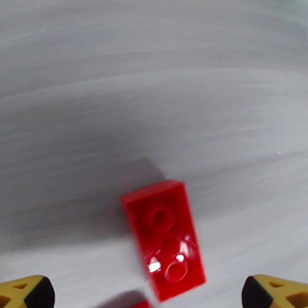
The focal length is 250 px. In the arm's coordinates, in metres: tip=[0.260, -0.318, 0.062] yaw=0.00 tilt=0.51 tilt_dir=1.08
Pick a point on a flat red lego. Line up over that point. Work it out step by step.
Flat red lego: at (163, 238)
Where the gripper would land: (119, 255)
Offset right in the image: about 0.019 m
Offset up in the image: about 0.015 m
Image right, in the arm's axes = (cos(yaw), sin(yaw)) = (cos(0.00), sin(0.00)) = (1.000, 0.000)
Image up, in the arm's axes = (-sin(yaw), cos(yaw)) = (0.000, 1.000)
Move = offset right * image right + offset up * image up = 0.019 * (1.000, 0.000) + 0.015 * (0.000, 1.000) = (0.019, 0.015) m
New position = tip + move = (0.260, -0.318) + (0.019, 0.015) = (0.279, -0.303) m
Distance to move = sqrt(0.019^2 + 0.015^2) = 0.024 m
Lined up before the move (within 0.02 m)? 0.024 >= 0.02, so no
